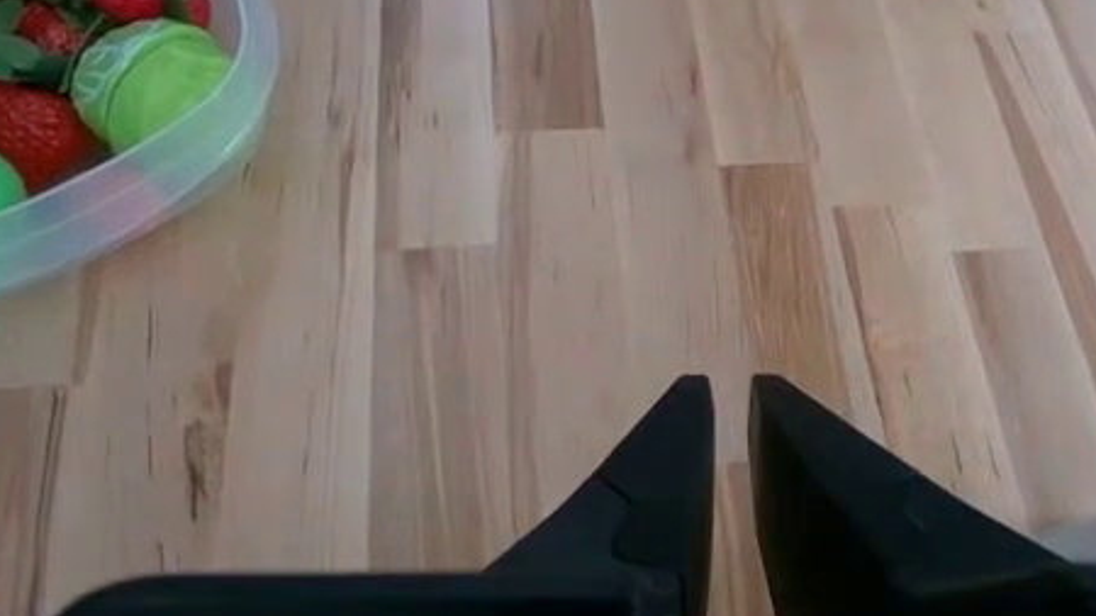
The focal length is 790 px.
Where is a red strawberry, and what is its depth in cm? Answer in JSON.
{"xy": [25, 122], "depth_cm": 24.6}
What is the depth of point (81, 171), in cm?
26.0
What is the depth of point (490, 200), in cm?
29.8
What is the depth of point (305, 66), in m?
0.311
